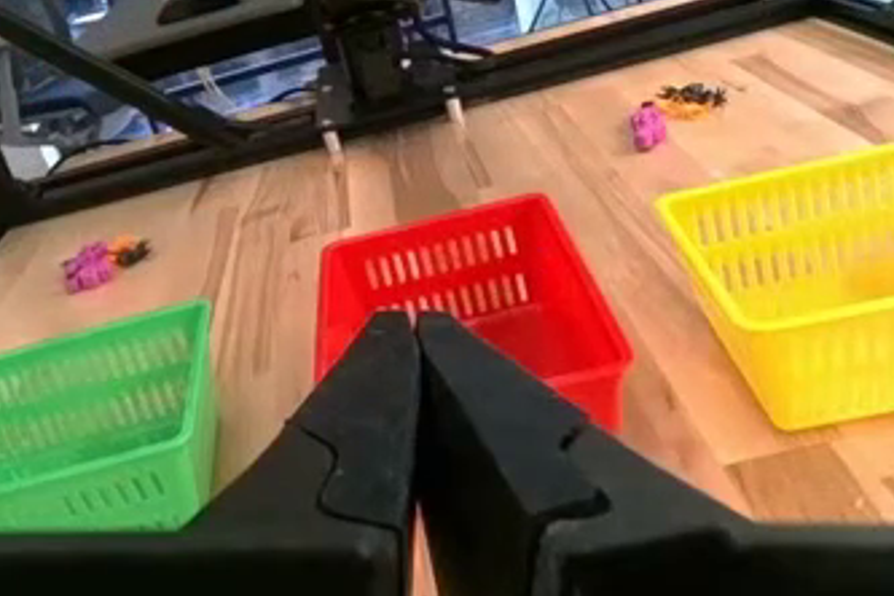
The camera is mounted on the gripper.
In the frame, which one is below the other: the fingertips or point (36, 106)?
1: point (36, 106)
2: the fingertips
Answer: 2
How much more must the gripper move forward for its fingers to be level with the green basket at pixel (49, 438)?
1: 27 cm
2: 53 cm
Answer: 1
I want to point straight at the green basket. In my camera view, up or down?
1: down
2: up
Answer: 1
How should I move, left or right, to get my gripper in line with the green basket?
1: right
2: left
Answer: 2
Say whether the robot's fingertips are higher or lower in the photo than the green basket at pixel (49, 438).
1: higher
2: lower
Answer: 1
